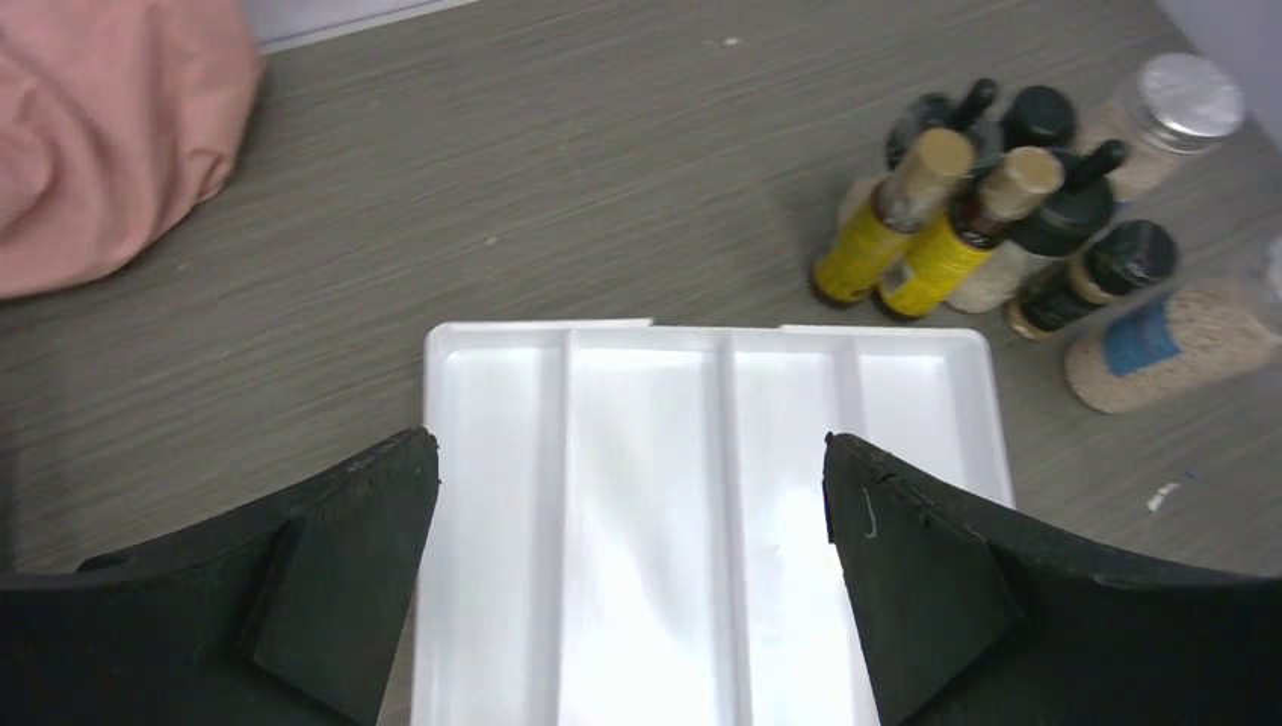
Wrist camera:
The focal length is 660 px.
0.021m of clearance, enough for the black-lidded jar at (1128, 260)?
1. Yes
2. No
2. No
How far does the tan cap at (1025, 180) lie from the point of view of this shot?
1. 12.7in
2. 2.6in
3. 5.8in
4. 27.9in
1. 12.7in
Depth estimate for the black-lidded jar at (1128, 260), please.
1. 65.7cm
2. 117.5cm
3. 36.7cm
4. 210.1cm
3. 36.7cm
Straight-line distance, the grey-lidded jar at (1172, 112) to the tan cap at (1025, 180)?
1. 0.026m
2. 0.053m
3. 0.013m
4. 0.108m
4. 0.108m
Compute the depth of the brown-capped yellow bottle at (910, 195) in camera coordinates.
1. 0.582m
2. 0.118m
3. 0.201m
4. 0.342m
4. 0.342m
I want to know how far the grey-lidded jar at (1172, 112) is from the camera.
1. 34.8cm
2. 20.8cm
1. 34.8cm
